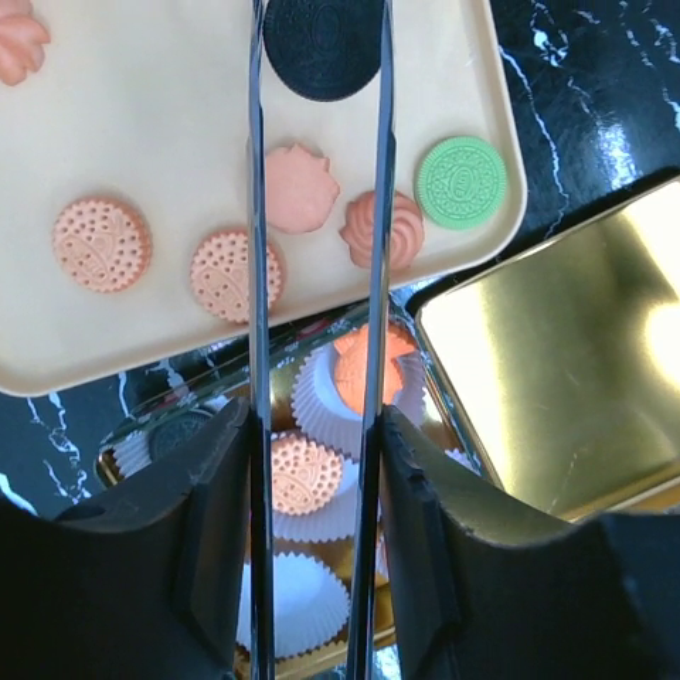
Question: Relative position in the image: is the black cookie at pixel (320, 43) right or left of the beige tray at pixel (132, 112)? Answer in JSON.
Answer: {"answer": "right"}

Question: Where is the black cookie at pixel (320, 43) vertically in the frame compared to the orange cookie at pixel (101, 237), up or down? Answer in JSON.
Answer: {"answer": "up"}

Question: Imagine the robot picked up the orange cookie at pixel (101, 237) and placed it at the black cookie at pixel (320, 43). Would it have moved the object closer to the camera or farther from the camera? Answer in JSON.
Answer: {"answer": "closer"}

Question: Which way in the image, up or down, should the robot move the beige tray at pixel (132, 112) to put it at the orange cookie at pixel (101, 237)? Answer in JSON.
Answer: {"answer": "down"}

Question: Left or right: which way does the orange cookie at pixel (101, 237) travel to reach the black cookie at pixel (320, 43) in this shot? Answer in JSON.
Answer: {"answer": "right"}

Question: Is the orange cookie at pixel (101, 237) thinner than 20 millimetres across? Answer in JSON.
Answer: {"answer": false}

